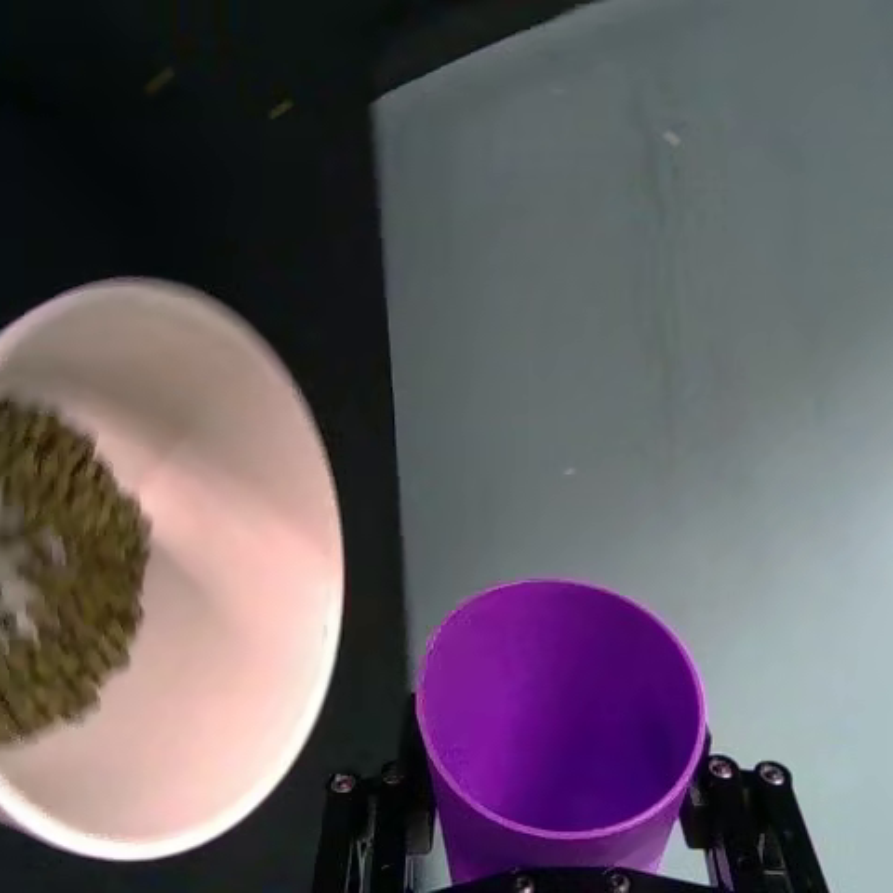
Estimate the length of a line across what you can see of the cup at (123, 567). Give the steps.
Physical span ≈ 12.6 cm
Edges: (123, 281), (123, 858)
Apparent span = 858 − 281 = 577 px
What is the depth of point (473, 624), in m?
0.16
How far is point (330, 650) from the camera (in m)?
0.23
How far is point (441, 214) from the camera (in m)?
0.81
